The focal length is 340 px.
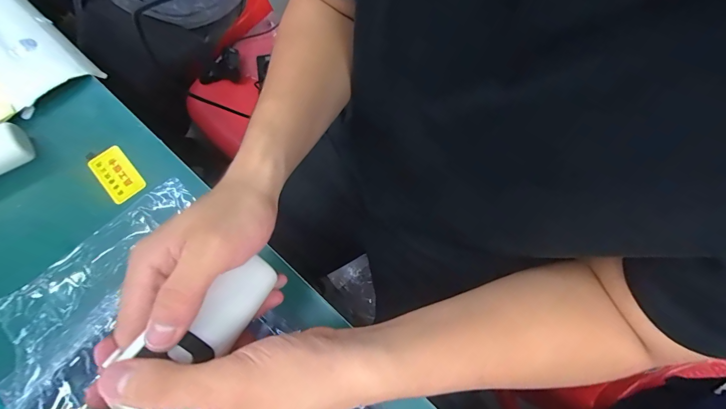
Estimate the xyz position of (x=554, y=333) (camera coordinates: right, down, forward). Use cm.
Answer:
(13.4, 9.0, 24.0)

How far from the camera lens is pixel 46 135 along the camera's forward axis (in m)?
0.391

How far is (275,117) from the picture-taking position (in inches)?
10.66

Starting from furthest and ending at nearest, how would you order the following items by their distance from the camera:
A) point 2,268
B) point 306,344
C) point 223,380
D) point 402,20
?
1. point 2,268
2. point 402,20
3. point 306,344
4. point 223,380

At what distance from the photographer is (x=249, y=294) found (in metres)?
0.228

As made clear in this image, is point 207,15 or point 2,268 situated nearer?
point 2,268

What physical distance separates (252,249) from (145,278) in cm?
6.0

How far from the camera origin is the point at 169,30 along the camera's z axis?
2.027 ft

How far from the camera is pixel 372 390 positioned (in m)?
0.203

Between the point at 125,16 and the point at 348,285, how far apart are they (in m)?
0.813

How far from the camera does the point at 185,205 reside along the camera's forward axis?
1.208 ft

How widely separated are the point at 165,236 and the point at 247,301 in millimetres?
64

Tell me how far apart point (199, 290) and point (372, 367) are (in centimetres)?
10.8

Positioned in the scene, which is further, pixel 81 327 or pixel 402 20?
pixel 81 327

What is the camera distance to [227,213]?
209 mm

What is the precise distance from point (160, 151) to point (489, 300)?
372 millimetres

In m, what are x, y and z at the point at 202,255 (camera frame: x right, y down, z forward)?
(-0.089, 0.028, 0.189)

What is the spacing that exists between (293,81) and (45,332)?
322 millimetres

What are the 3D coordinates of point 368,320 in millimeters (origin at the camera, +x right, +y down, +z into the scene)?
(14, 313, 926)

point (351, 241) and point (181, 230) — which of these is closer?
point (181, 230)

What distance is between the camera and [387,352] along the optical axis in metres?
0.211

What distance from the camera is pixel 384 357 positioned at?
20.8 centimetres

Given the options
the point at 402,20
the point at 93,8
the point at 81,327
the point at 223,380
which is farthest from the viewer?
the point at 93,8
